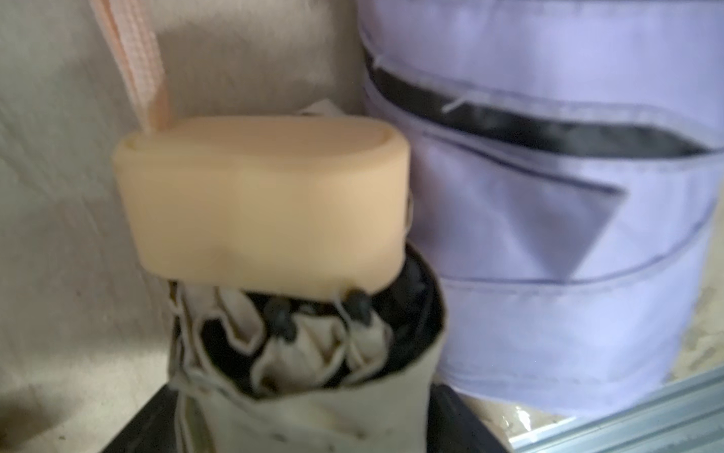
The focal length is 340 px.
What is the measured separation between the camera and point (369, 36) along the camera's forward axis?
63 millimetres

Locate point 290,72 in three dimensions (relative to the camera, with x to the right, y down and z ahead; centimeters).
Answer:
(-1.7, -3.3, 7.4)

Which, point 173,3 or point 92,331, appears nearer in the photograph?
point 173,3

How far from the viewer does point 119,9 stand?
0.187 feet

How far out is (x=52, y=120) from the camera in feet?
0.207

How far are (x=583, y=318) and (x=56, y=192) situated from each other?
4.54 inches

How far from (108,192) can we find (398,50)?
0.072m

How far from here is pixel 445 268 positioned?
72 mm

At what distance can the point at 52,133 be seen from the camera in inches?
2.53

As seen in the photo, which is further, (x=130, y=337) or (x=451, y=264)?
(x=130, y=337)

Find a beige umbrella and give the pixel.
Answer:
(300, 440)

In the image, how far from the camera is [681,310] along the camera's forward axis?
3.34 inches

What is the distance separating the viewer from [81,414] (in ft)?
0.329

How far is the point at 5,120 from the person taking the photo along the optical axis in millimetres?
60

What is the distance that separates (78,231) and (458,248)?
8.9 centimetres

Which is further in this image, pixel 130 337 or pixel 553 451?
pixel 553 451

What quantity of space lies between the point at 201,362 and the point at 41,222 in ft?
0.181

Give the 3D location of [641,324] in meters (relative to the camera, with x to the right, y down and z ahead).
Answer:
(0.054, 0.018, 0.078)
